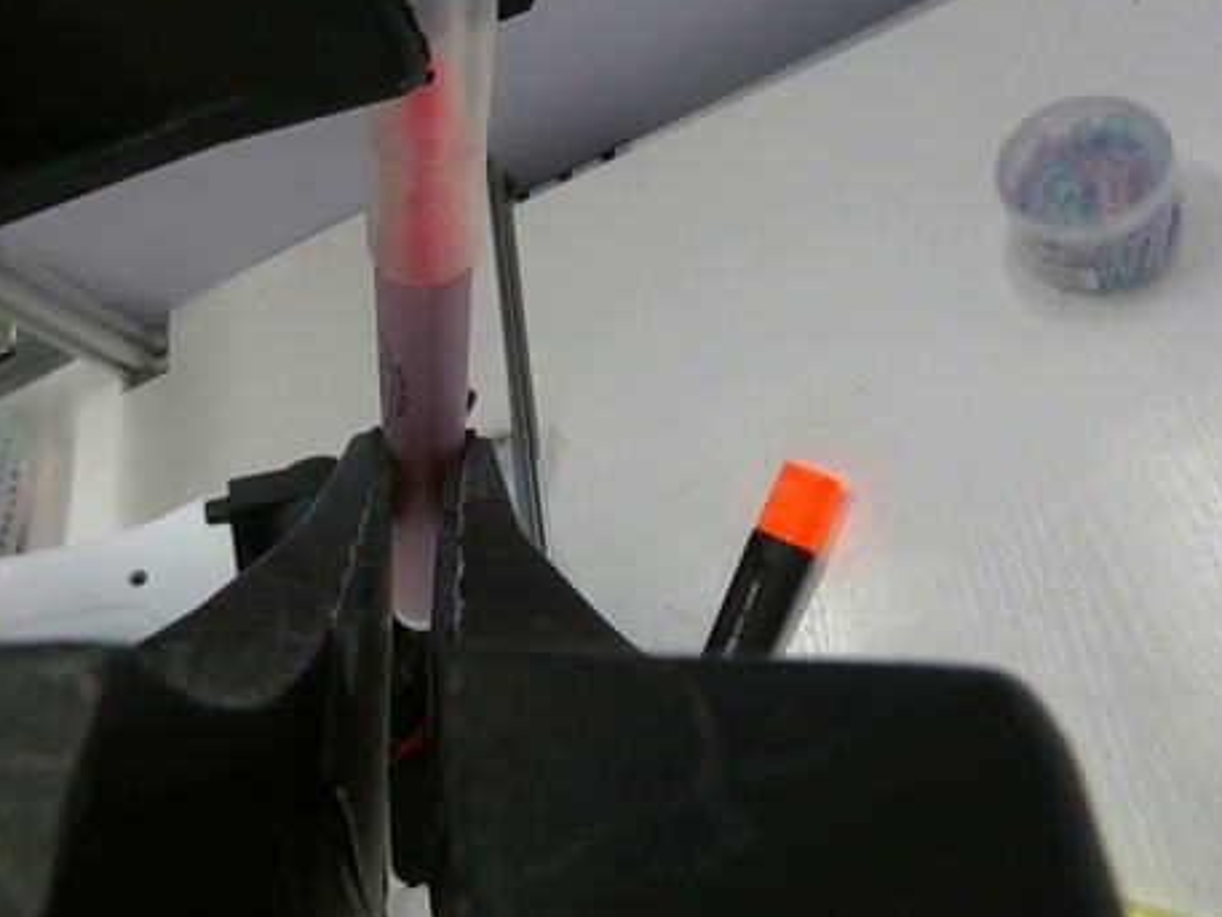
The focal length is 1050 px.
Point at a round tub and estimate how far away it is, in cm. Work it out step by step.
Location: (1086, 191)
Opposite edges: (1069, 101), (1117, 293)
Apparent size = √((1117 − 1069)² + (293 − 101)²) = 198 px
Physical size ≈ 7.7 cm
Distance from the camera = focal length × physical size ÷ apparent size = 1050 × 7.7 ÷ 198 = 40.8 cm
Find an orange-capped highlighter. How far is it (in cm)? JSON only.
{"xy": [779, 546], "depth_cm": 42.6}
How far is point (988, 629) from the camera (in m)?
0.384
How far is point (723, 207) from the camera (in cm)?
53.6
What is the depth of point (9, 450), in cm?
74.6
